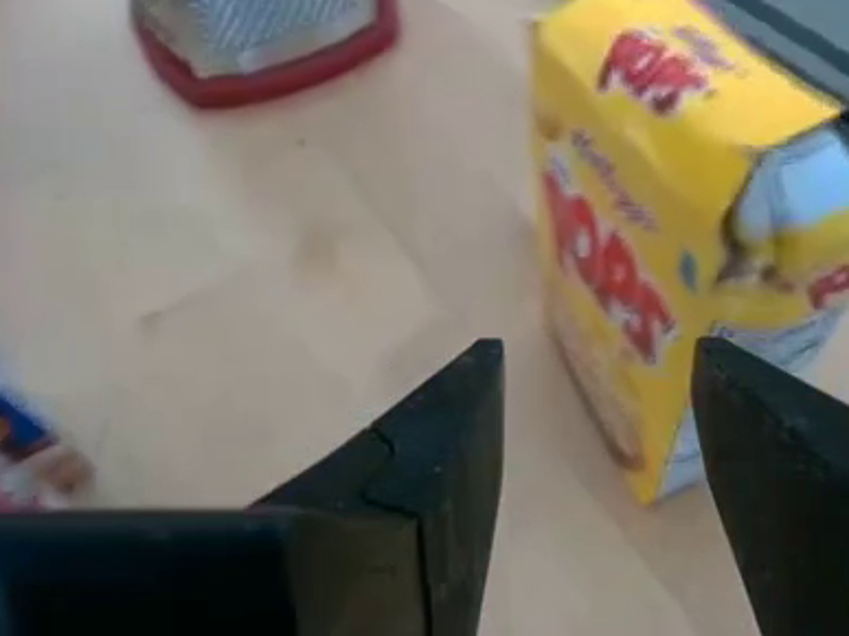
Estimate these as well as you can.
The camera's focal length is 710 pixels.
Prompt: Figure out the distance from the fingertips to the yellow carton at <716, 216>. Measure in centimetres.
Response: I estimate 3.1 centimeters.

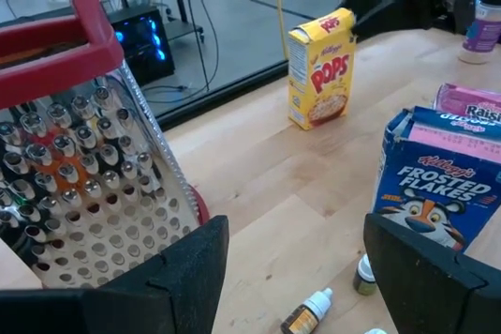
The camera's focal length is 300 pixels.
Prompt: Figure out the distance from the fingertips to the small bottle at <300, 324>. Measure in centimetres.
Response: I estimate 13.8 centimeters.

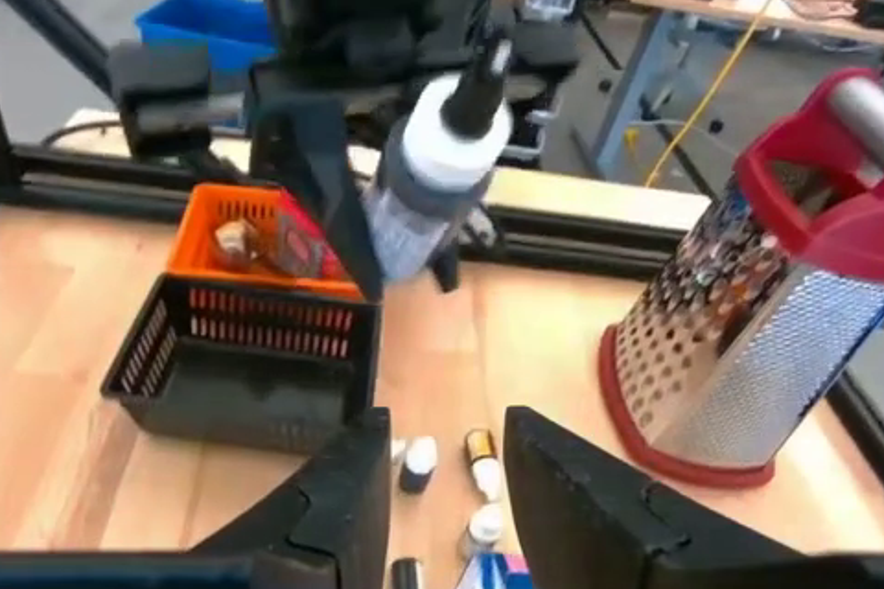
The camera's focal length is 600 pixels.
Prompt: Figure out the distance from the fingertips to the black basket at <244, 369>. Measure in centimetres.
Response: I estimate 33.9 centimeters.

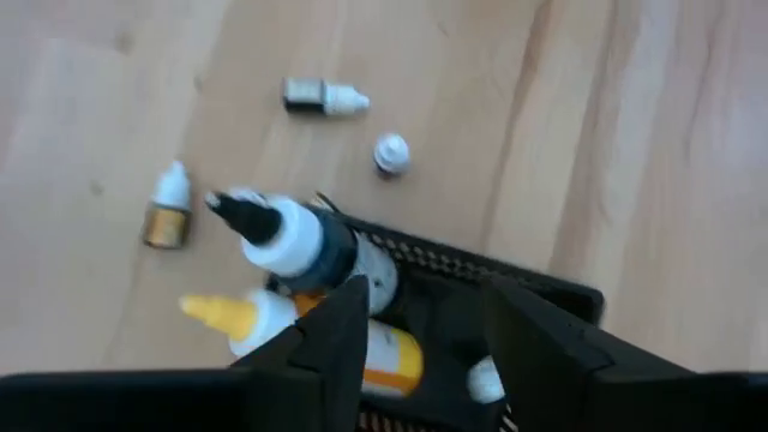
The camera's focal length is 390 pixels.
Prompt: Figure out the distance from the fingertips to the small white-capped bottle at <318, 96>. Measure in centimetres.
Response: I estimate 14.4 centimeters.

